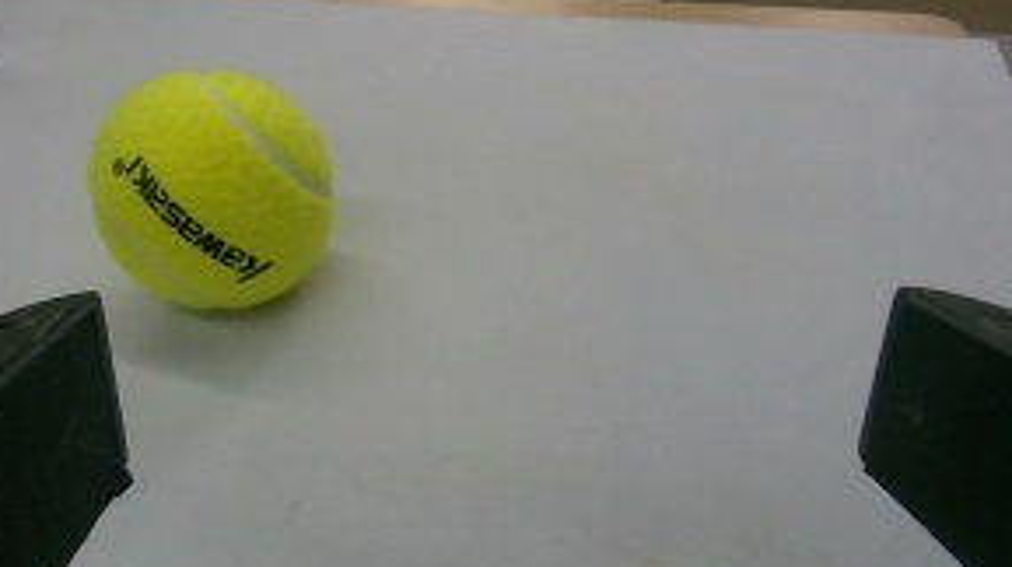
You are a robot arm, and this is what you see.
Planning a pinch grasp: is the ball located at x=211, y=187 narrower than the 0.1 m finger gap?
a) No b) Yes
b)

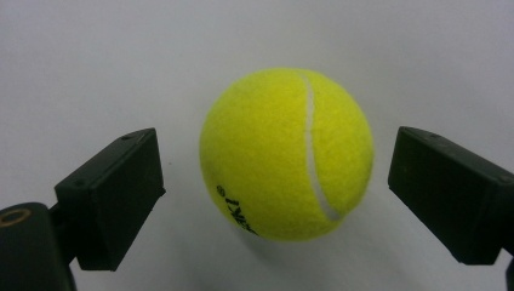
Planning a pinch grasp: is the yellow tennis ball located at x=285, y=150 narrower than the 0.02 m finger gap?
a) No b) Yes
a)

